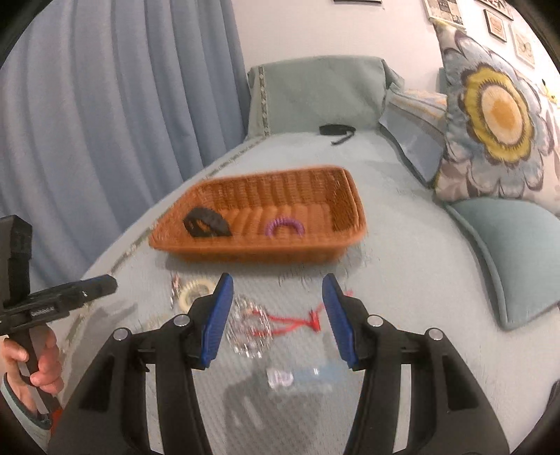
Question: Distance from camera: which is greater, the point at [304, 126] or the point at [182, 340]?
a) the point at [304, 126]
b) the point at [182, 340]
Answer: a)

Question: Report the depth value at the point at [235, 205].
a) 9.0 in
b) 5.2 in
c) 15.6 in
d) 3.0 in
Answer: c)

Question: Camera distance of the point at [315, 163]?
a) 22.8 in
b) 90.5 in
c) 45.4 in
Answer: a)

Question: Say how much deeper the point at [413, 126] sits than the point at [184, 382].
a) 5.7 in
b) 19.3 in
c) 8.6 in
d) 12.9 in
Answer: b)

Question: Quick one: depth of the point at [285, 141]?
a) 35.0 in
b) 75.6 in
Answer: a)

